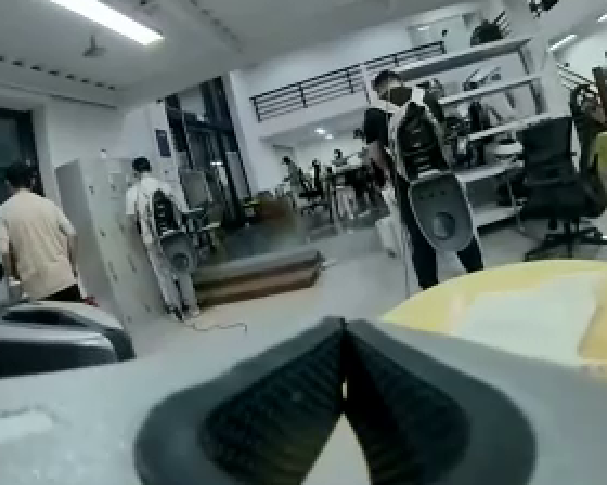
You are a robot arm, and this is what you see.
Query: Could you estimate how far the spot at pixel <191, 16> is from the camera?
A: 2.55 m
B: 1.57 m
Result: A: 2.55 m
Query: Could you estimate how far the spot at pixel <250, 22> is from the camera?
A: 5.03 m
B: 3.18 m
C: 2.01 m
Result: B: 3.18 m
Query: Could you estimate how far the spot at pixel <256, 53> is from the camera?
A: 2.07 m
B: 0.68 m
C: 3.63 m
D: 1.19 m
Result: C: 3.63 m
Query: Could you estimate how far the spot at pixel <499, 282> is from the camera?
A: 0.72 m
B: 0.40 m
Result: A: 0.72 m
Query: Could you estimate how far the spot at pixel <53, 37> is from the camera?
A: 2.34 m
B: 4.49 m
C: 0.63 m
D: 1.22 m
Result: A: 2.34 m
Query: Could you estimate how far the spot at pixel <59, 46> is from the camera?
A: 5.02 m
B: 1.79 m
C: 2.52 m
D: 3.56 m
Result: C: 2.52 m
